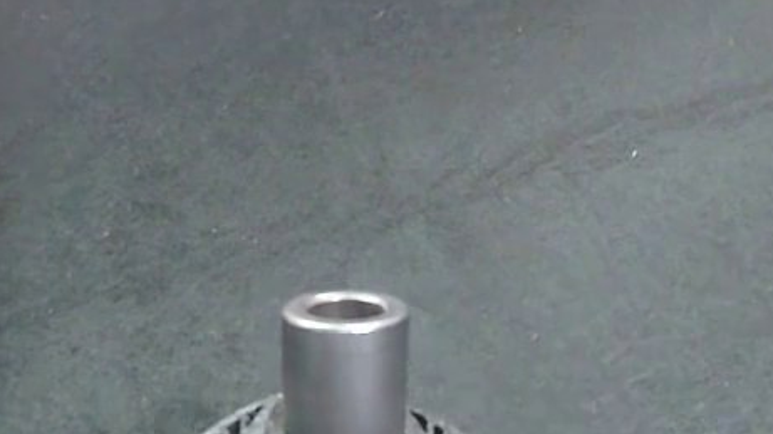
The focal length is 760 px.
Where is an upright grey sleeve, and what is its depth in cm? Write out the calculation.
Pixel: (344, 406)
Edges: (285, 418), (406, 418)
Span in the image = 406 - 285 = 121 px
Physical span: about 1.8 cm
Distance from the camera = focal length * physical span / span in the image = 760 * 1.8 / 121 = 11.3 cm
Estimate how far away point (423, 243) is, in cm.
21.8
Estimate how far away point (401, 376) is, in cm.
11.4
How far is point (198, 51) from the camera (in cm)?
26.5
